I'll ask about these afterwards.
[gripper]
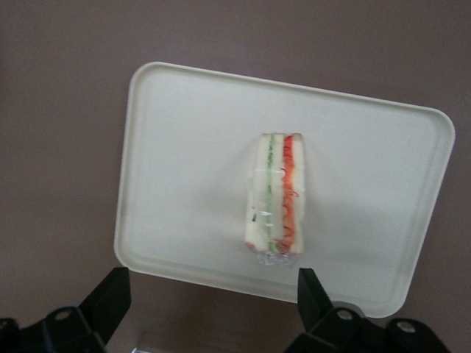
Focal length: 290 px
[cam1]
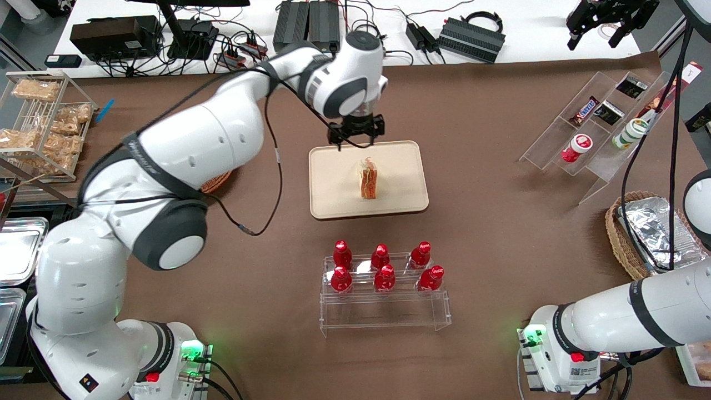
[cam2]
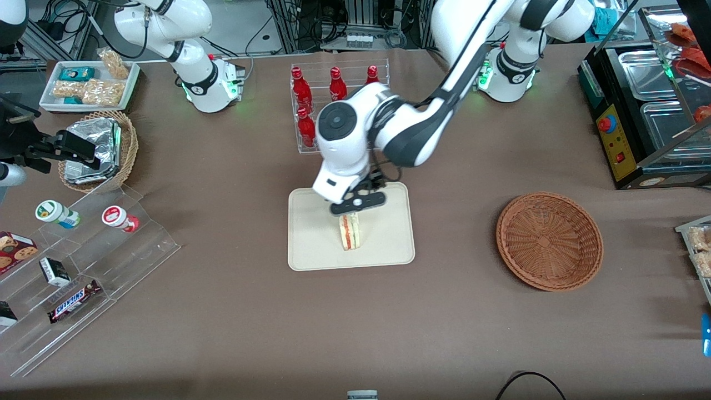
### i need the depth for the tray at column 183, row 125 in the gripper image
0.347 meters

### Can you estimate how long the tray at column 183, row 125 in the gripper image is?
0.386 meters

